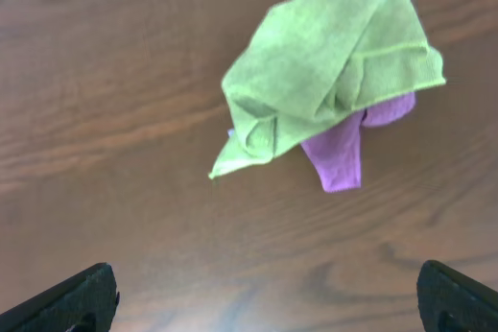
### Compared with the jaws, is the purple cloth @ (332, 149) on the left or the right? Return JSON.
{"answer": "right"}

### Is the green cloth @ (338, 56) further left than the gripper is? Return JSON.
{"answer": false}

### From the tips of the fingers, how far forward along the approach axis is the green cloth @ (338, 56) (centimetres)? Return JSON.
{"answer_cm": 22}

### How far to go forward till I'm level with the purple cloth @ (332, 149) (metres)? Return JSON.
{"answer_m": 0.21}

